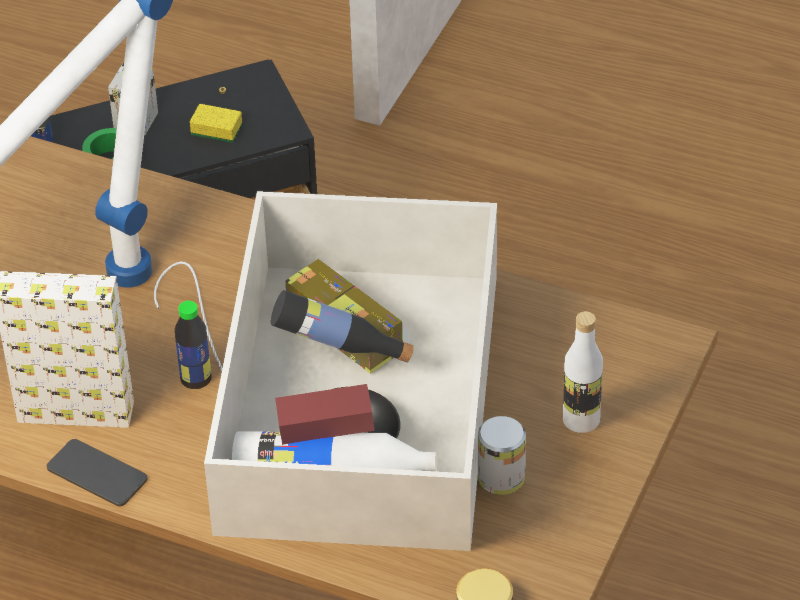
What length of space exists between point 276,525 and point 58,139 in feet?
4.675

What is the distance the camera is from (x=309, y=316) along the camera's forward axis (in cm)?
404.7

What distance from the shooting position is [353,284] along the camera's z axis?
14.204 feet

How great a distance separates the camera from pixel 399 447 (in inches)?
154.29

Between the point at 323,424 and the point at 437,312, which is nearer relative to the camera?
the point at 323,424

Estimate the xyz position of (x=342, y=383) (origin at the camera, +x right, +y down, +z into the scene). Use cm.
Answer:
(-9.4, 13.6, 416.9)

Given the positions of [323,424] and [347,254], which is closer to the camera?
[323,424]

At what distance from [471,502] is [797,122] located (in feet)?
7.423

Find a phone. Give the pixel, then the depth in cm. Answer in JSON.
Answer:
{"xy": [97, 472], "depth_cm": 403.8}

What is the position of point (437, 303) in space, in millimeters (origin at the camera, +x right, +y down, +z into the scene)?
(63, 6, 4293)

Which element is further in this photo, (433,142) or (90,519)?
(433,142)

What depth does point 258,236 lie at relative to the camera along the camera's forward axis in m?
4.223

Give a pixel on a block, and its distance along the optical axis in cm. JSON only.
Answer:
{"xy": [324, 414], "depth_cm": 391.2}

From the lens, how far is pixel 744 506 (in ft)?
16.612

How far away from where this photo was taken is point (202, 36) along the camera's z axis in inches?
241.22

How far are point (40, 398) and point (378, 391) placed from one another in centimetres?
54.4

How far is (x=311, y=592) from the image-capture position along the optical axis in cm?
493.5

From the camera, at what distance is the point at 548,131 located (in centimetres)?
586.0

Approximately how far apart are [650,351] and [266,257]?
67.0cm
